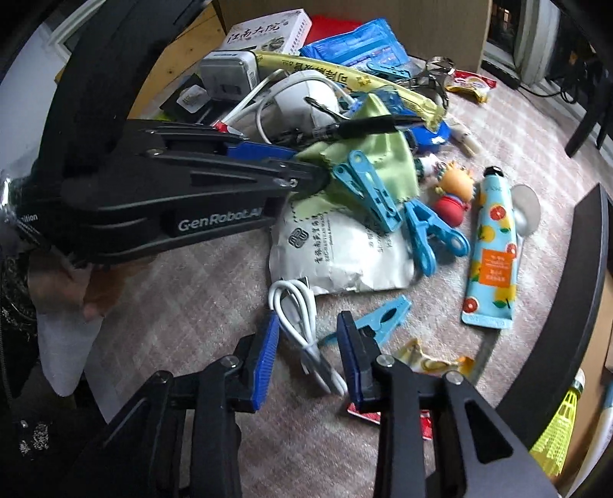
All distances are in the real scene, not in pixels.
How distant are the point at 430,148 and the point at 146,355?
0.31m

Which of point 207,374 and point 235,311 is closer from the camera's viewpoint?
point 207,374

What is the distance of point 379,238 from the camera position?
139mm

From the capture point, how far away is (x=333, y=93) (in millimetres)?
151

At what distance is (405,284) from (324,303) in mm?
52

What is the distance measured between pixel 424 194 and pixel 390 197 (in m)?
0.04

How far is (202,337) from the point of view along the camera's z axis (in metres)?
0.17

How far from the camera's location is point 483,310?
115mm

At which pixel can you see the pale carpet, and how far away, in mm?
(199, 291), 181 mm

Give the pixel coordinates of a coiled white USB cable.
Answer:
(295, 307)

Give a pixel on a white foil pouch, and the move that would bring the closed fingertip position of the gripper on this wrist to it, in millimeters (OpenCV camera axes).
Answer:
[337,253], offset (17, -39, 8)

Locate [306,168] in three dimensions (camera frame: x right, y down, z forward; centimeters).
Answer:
(-0.1, -4.5, 11.4)

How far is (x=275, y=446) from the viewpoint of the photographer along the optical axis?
0.421 ft

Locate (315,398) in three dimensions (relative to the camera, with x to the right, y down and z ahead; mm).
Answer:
(5, 90, 132)

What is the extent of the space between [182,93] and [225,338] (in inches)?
13.82

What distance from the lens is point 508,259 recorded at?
0.356 feet

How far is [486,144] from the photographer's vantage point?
15.0 cm

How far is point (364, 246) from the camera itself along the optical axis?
0.452 feet

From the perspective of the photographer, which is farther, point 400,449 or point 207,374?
point 207,374

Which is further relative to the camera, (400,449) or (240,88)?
(240,88)
